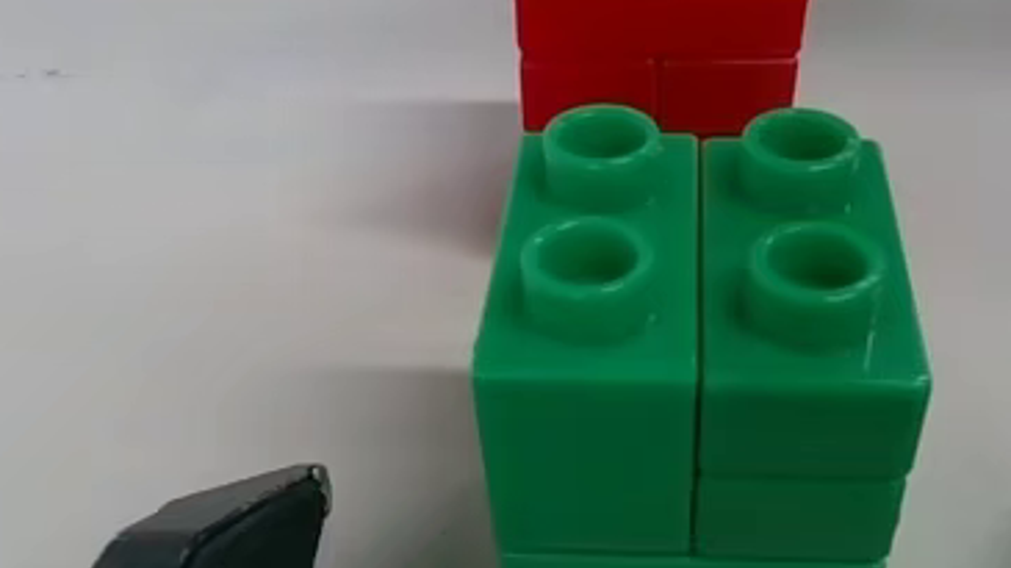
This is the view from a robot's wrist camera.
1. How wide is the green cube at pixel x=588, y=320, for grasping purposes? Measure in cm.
1.5
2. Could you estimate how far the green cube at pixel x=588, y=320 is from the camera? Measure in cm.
7.6
